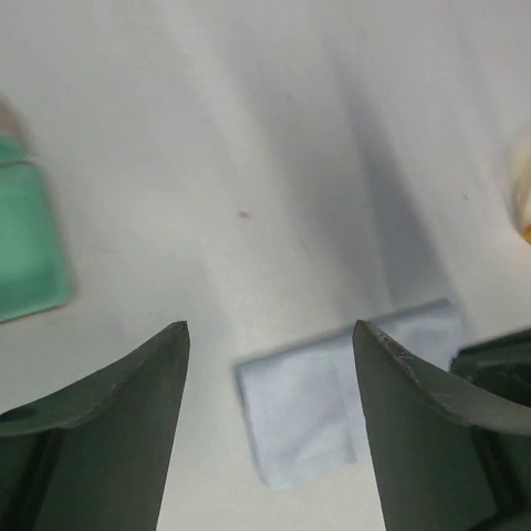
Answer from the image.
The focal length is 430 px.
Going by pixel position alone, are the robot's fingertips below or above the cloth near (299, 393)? The robot's fingertips appear above the cloth near (299, 393) in the photo.
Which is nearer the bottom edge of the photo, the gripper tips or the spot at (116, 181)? The gripper tips are closer to the bottom edge than the spot at (116, 181).
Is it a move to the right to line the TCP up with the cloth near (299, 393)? Yep.
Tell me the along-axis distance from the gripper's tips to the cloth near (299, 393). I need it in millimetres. Projected onto the approach axis, the distance from the fingertips to the cloth near (299, 393) comes to 13 millimetres.
